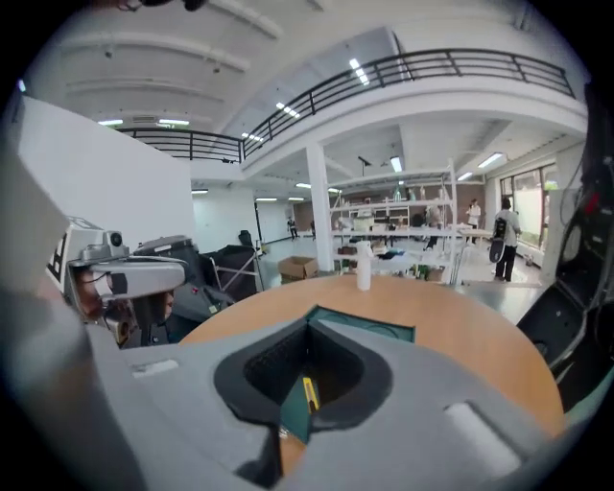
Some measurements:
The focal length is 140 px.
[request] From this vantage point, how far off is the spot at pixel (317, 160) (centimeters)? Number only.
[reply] 228
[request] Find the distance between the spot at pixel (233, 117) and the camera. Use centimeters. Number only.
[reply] 363
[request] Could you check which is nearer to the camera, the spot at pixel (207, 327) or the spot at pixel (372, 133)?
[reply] spot at pixel (207, 327)
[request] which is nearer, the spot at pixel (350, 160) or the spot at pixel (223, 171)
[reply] spot at pixel (223, 171)
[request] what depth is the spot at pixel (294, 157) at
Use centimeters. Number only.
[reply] 275
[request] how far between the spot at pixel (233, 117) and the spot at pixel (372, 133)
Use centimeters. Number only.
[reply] 453
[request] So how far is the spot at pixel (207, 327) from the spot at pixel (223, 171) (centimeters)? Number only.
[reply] 405
